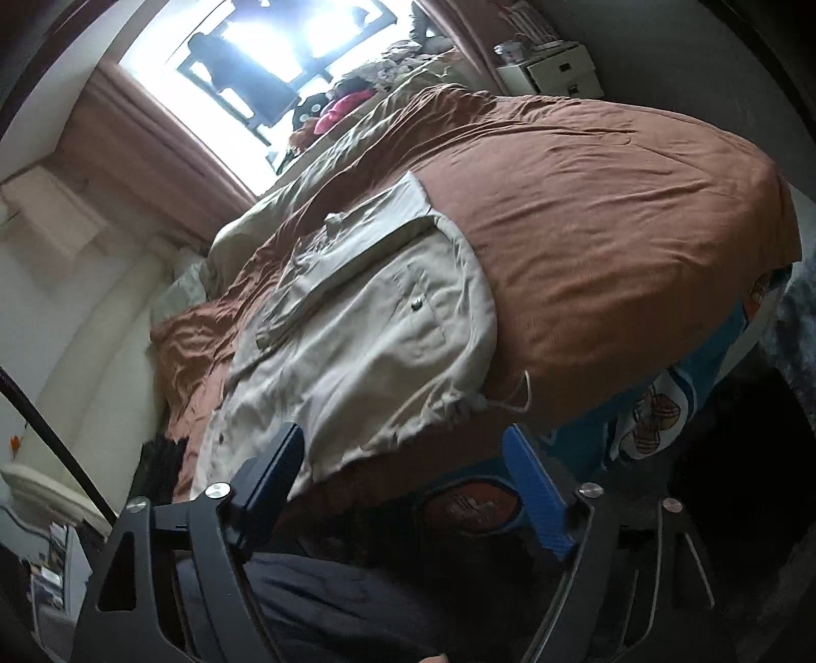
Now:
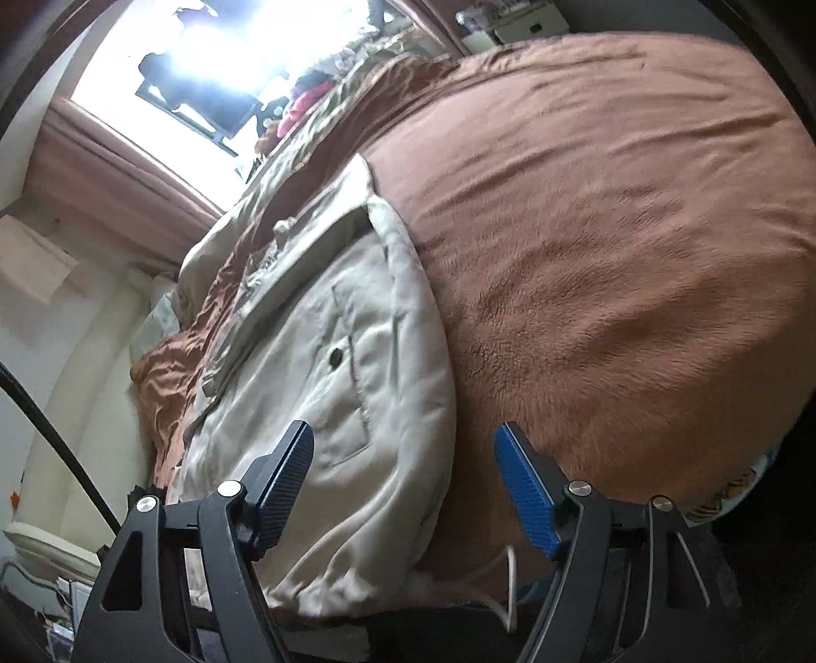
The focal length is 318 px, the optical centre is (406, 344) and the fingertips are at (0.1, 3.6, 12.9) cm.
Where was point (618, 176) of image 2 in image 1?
[586, 223]
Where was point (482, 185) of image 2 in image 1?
[511, 217]
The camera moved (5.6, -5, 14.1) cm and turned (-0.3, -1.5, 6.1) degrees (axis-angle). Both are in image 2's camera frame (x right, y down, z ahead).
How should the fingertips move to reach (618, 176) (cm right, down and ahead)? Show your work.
Same point in image 1: (586, 223)
Lens distortion: too large to triangulate
Depth ≈ 15.2 cm
Right of the camera ≈ 14.0 cm
Down from the camera ≈ -11.1 cm
Offset = (right, down, depth) - fingertips = (14.0, -11.1, 15.2) - (0.1, 3.6, 12.9) = (13.9, -14.7, 2.3) cm
If I closed now, would that point be between the fingertips? no
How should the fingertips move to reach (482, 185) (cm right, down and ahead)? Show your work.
Same point in image 1: (511, 217)
Lens distortion: too large to triangulate
Depth ≈ 22.8 cm
Right of the camera ≈ 6.1 cm
Down from the camera ≈ -12.8 cm
Offset = (right, down, depth) - fingertips = (6.1, -12.8, 22.8) - (0.1, 3.6, 12.9) = (6.0, -16.4, 9.9) cm
If I closed now, would that point be between the fingertips? no
